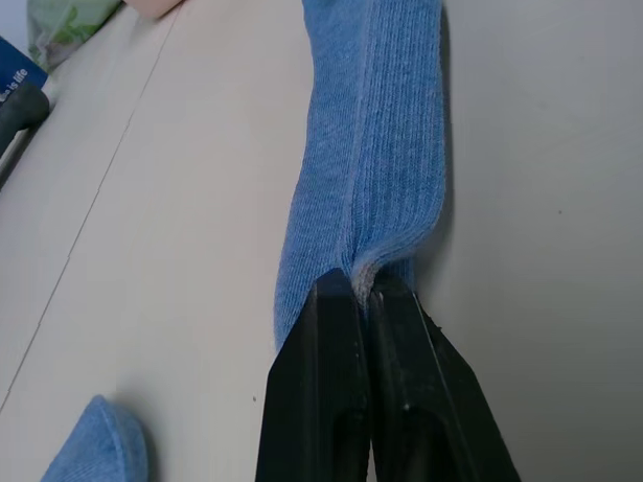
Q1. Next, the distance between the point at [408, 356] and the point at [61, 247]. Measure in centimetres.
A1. It's about 32.5 centimetres.

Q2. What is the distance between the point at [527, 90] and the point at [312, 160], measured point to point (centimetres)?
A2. roughly 7.2 centimetres

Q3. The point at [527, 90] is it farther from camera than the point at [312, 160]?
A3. No

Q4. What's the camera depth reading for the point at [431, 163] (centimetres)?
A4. About 11.1 centimetres from the camera.

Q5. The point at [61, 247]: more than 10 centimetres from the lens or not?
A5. Yes

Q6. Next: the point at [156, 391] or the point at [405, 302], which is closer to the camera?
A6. The point at [405, 302], by the look of it.

